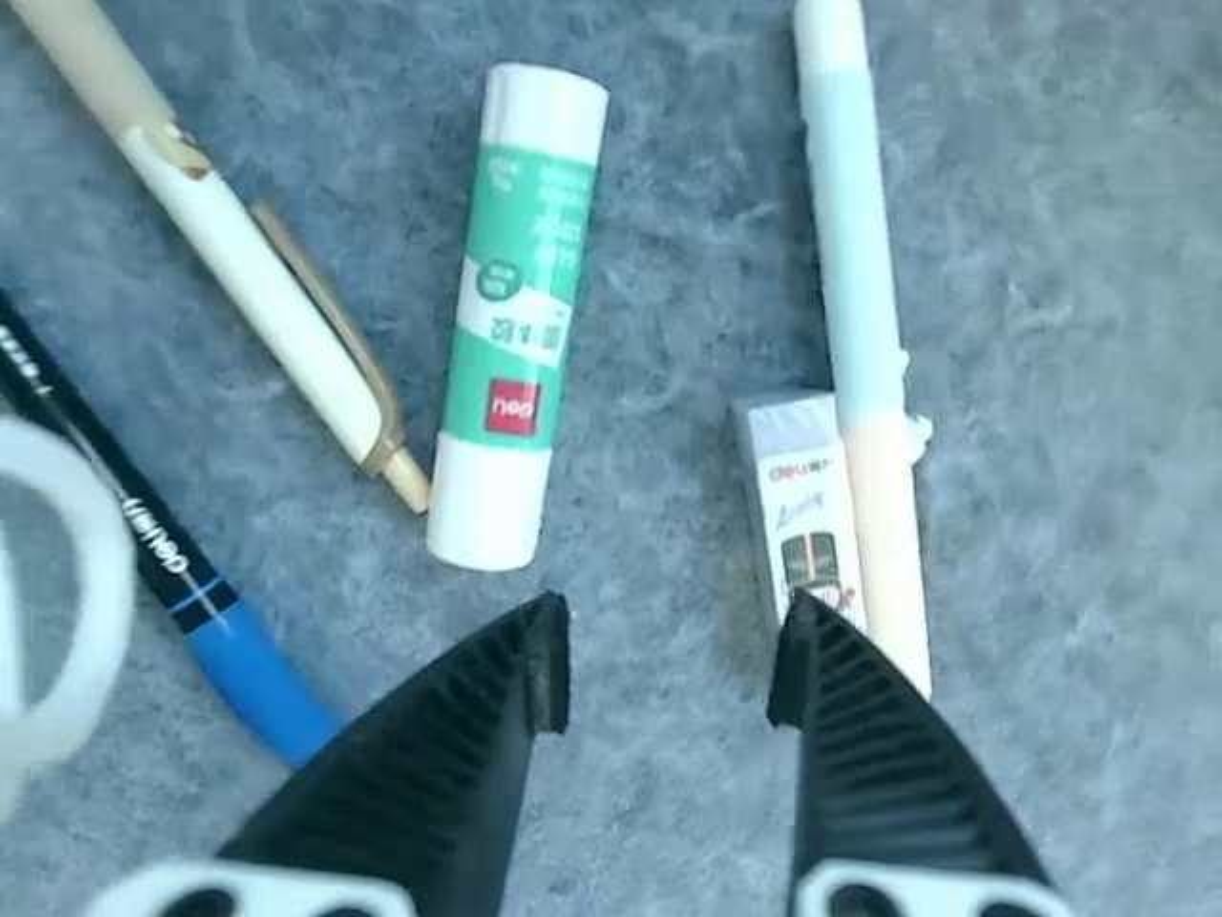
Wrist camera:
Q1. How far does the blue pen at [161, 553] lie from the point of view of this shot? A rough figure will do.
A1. 15 cm.

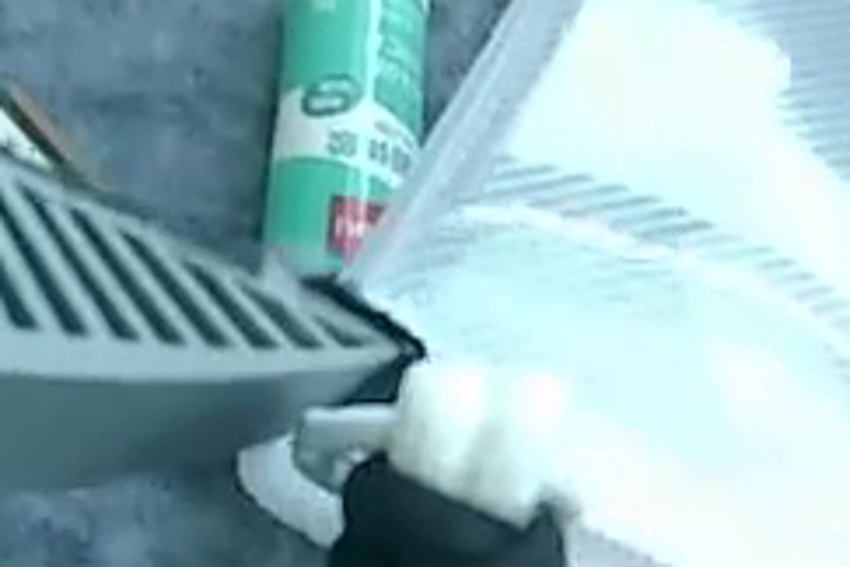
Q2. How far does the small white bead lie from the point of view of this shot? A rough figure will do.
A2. 11 cm.

